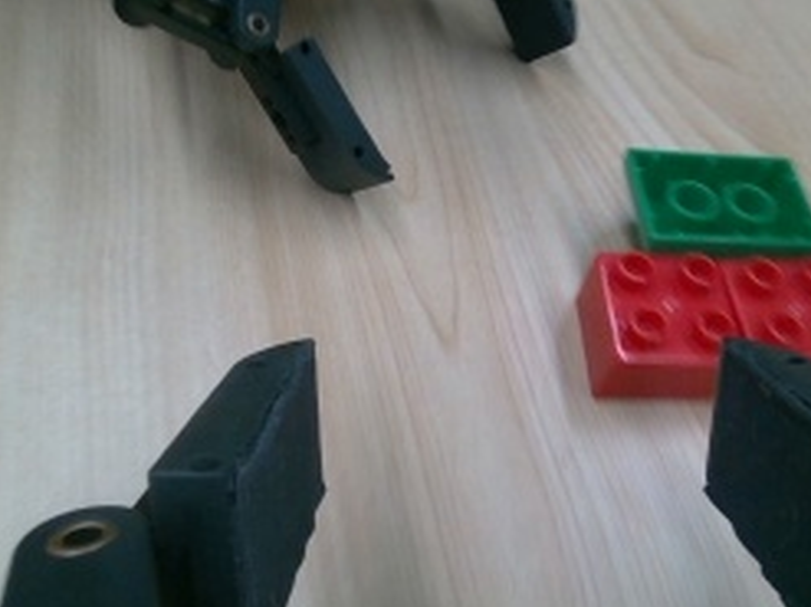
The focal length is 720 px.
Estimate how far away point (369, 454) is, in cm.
15.9
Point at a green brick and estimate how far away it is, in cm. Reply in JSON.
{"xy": [720, 201], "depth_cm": 19.4}
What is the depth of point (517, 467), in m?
0.161
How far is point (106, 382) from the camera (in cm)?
15.9
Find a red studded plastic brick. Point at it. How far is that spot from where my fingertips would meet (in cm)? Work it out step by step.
Where the fingertips would meet: pixel (511, 379), depth ~ 11.2 cm
Red studded plastic brick: pixel (658, 316), depth ~ 16.3 cm
Ahead = object depth - fingertip depth = 16.3 - 11.2 = 5.1 cm
Right of the fingertips ~ 3.8 cm
Down from the fingertips ~ -1.1 cm
Total distance = sqrt(ahead**2 + right**2 + down**2) = sqrt(5.1**2 + 3.8**2 + (-1.1)**2) = 6.5 cm
